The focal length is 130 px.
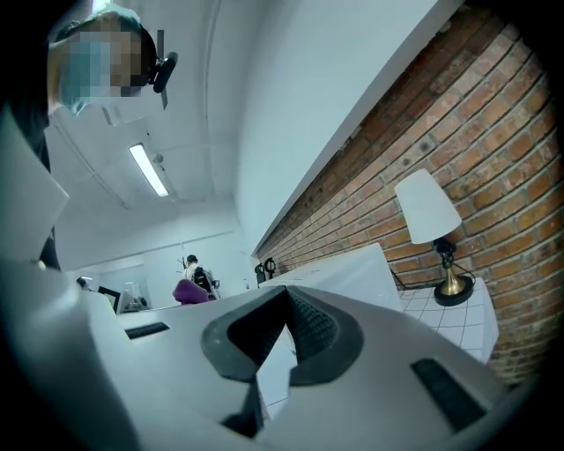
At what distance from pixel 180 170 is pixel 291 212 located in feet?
7.660

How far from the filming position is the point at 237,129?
174.2 cm

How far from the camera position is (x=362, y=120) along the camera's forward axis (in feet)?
1.442

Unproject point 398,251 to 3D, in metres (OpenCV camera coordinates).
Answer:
(0.463, 0.121, 0.438)

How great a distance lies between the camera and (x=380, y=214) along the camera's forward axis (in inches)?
19.39

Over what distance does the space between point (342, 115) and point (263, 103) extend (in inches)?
33.62

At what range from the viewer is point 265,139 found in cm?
100.0

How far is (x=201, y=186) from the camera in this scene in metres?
2.627

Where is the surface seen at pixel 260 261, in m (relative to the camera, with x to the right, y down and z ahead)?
(-0.513, 0.848, 2.771)

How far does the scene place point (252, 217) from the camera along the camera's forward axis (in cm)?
189.8

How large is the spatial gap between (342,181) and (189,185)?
300.7cm

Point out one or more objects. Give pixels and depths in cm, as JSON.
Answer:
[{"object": "microwave", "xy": [344, 273], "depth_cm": 26.6}]

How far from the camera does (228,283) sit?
101.44 inches

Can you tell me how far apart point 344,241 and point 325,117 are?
2.022ft

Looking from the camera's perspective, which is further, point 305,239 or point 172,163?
point 172,163

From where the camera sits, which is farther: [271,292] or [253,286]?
[253,286]

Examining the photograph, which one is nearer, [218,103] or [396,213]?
[396,213]

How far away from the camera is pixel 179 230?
2.604 m
